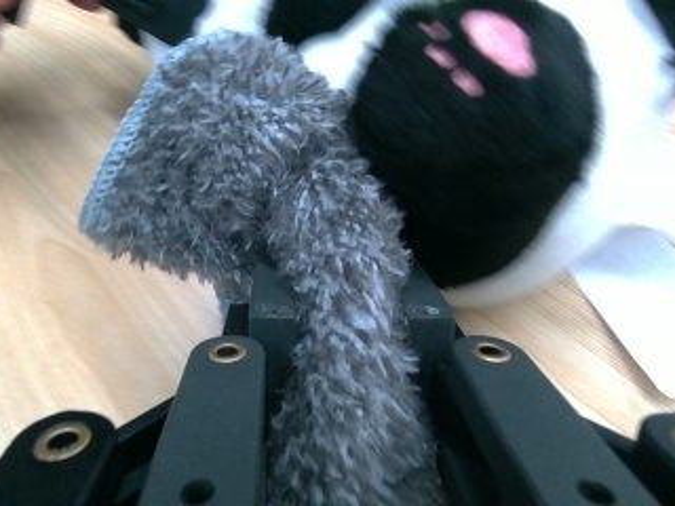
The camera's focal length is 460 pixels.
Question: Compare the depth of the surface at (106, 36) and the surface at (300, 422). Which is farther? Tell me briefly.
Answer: The surface at (106, 36) is farther.

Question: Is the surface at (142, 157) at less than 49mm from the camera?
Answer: No

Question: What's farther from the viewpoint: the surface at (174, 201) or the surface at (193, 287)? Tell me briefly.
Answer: The surface at (193, 287) is deeper.

